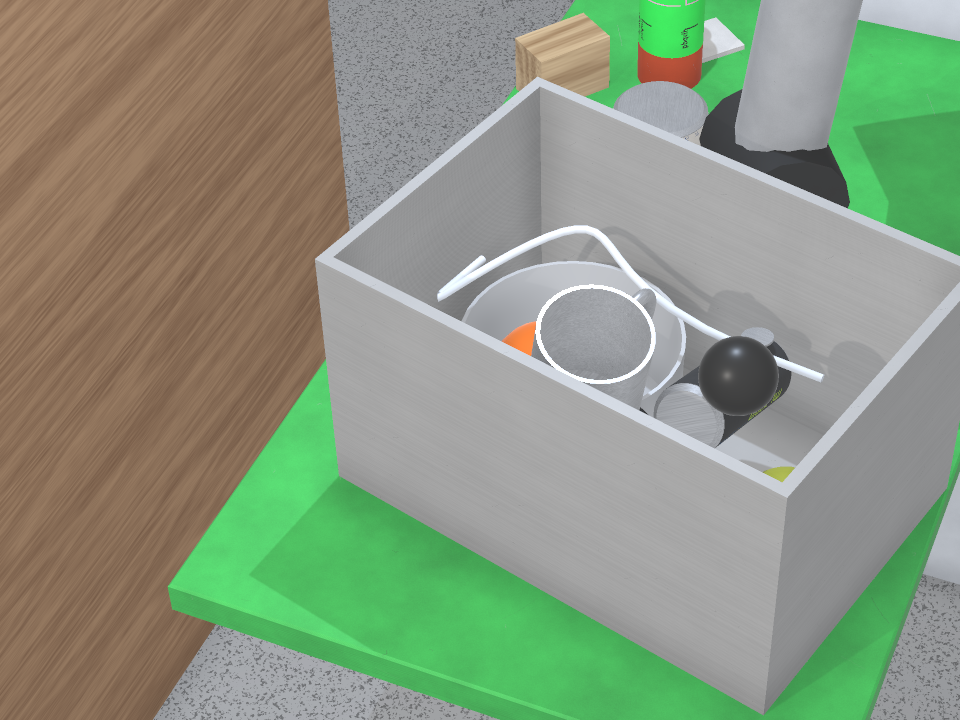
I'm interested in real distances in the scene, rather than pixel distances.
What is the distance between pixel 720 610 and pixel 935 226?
0.543 m

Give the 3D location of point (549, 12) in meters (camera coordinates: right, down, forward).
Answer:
(0.112, -0.561, 3.345)

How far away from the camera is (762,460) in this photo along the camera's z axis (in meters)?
1.581

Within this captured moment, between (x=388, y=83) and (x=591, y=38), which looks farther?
(x=388, y=83)

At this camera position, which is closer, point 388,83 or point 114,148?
point 114,148

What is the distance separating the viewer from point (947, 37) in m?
1.974

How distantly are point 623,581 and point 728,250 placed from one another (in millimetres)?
276

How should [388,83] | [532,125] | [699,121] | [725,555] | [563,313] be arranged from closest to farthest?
1. [725,555]
2. [563,313]
3. [532,125]
4. [699,121]
5. [388,83]

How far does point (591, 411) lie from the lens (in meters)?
1.335

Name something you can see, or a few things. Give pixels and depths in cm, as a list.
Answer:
- coin (760, 335): 150.6 cm
- block (565, 56): 188.0 cm

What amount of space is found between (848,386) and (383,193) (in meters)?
1.556

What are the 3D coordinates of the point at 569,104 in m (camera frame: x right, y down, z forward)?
(0.067, -0.193, 1.561)

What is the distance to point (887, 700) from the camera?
2.345 m

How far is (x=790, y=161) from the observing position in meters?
1.587

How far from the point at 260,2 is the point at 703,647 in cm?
99.5

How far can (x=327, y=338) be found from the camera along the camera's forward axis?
1.483 meters

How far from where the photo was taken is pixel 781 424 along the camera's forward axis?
1.608m

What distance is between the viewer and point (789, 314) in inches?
60.76
